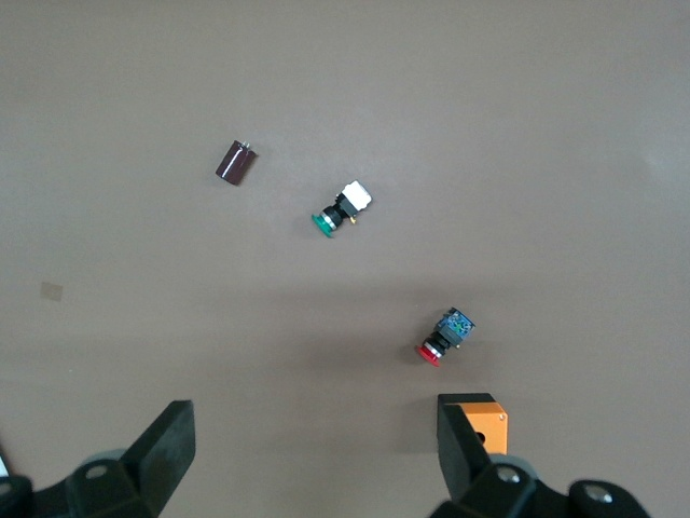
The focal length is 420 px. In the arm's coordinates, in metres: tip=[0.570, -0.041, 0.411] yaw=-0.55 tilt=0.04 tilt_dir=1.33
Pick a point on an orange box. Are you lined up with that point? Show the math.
Orange box: at (483, 419)
Going straight down, the gripper lands at: (341, 281)
Offset right in the picture ~ 0.182 m
Offset up in the picture ~ -0.172 m
Picture right, in the arm's axes = (cos(yaw), sin(yaw)) = (cos(-0.55), sin(-0.55)) = (0.853, -0.523)
Picture up, in the arm's axes = (-sin(yaw), cos(yaw)) = (0.523, 0.853)
Move = offset right * picture right + offset up * picture up = 0.182 * (0.853, -0.523) + (-0.172) * (0.523, 0.853) = (0.065, -0.242) m
Goal = tip + move = (0.570, -0.041) + (0.065, -0.242) = (0.635, -0.283) m
Distance to move = sqrt(0.065**2 + (-0.242)**2) = 0.251 m
Lined up (within 0.02 m)? 0.251 >= 0.02, so no
